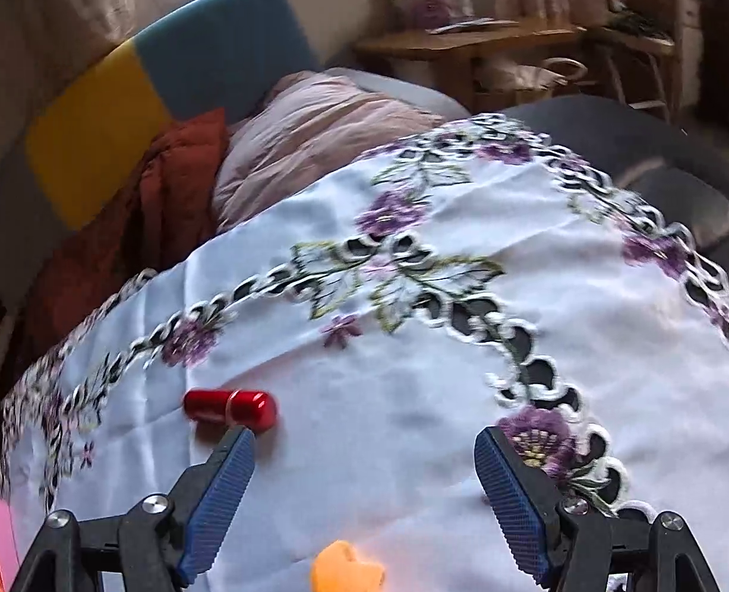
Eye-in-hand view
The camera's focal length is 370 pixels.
The spot at (562, 535) — depth?
A: 6 cm
B: 11 cm
C: 3 cm
A
Is the wooden desk at pixel (474, 45) or the red cylinder at pixel (230, 407) the nearer one?
A: the wooden desk
B: the red cylinder
B
how about the spot at (327, 427), is it farther than 40 cm from the camera
A: Yes
B: No
B
quick check: the spot at (486, 461) or the spot at (340, 47) closer to cam?
A: the spot at (340, 47)
B: the spot at (486, 461)
B
What's the as-the-crow-flies distance from the red cylinder at pixel (230, 407) to the wooden desk at pixel (474, 45)?
A: 138 cm
B: 80 cm
C: 240 cm
B
From the camera's point of view, is the spot at (495, 68) or the spot at (634, 136) farther away?
A: the spot at (634, 136)
B: the spot at (495, 68)
B
